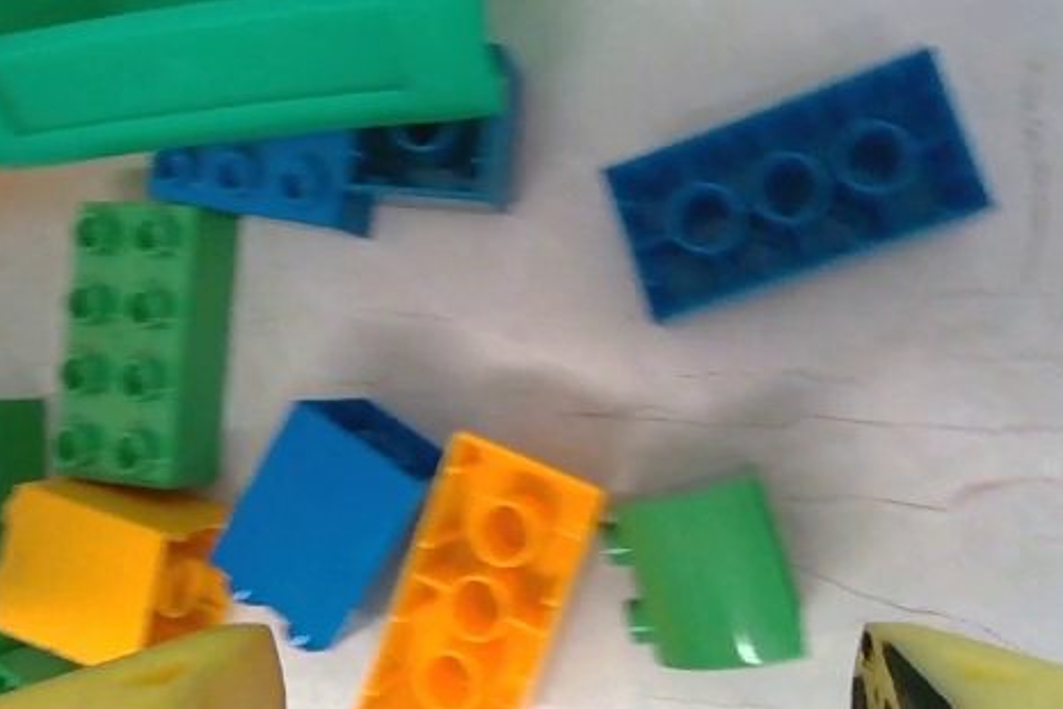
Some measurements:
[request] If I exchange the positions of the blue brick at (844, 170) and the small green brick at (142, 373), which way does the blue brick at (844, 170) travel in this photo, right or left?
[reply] Left
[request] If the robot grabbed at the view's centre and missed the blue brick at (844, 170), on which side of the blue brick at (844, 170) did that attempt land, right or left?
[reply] Left
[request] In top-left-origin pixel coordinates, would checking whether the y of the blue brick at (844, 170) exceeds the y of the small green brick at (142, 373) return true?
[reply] No
